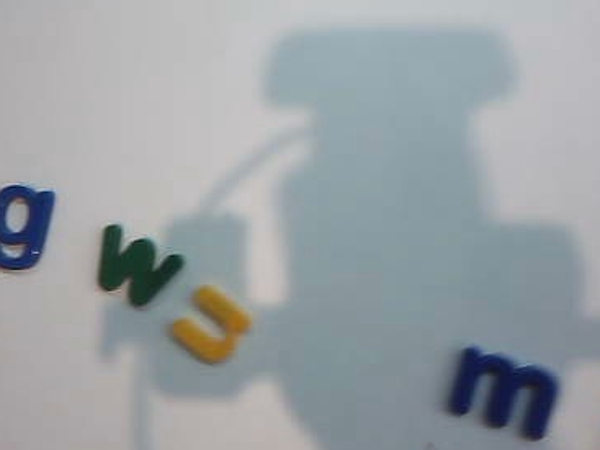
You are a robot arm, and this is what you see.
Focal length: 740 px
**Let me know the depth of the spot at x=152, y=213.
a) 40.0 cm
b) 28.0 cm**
b)

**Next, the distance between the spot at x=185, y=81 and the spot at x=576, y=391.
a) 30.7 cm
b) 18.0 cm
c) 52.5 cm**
b)

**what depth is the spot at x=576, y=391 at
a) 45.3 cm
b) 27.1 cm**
b)

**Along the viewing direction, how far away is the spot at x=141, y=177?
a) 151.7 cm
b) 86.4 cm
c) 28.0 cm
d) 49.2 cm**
c)

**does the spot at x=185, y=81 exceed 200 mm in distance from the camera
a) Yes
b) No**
a)

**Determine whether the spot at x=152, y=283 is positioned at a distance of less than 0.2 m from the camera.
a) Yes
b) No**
b)

